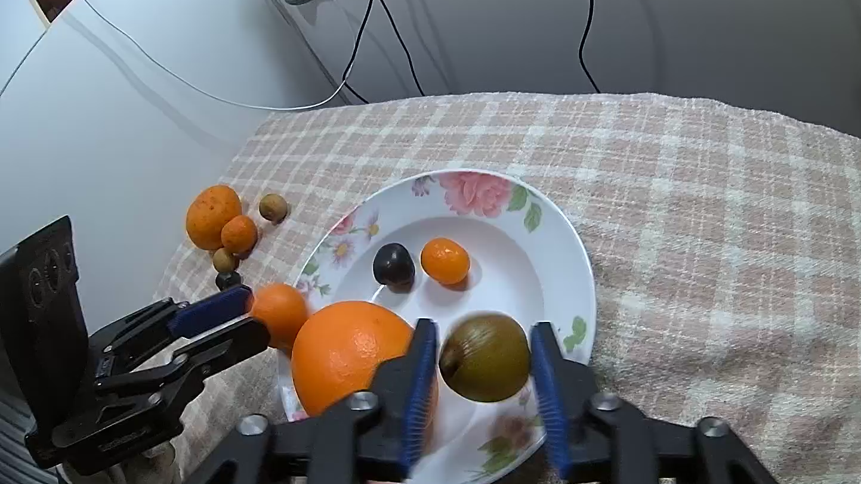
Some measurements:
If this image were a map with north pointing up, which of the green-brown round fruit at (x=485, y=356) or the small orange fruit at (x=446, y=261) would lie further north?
the small orange fruit
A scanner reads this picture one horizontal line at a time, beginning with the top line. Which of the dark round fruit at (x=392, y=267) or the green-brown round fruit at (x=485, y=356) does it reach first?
the dark round fruit
